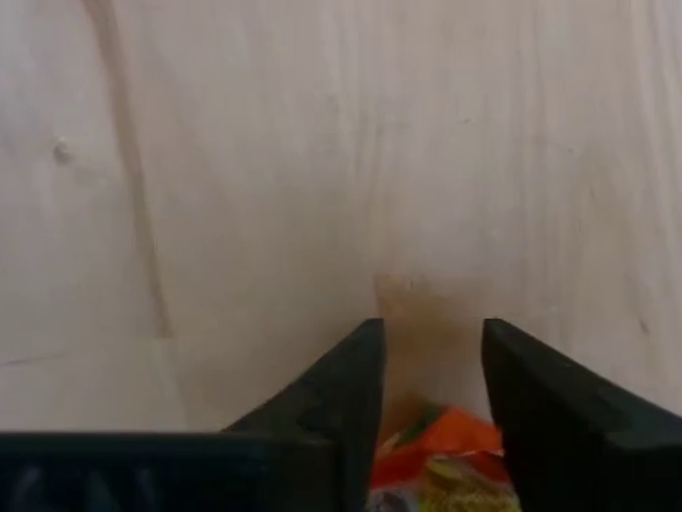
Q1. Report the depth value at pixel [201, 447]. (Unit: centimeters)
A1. about 3.6 centimetres

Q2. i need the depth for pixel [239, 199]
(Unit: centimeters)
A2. about 9.9 centimetres

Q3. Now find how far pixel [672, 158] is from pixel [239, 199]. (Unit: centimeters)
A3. about 10.3 centimetres

